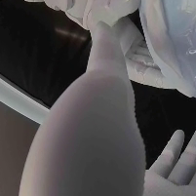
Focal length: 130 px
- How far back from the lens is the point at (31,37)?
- 116.0 centimeters.
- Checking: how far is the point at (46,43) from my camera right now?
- 119.7 centimeters.
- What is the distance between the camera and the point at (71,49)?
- 122.6 centimeters.
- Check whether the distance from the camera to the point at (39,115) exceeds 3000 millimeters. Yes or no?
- No.
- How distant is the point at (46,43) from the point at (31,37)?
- 15.1 centimeters.
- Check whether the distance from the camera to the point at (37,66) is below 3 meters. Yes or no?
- Yes.
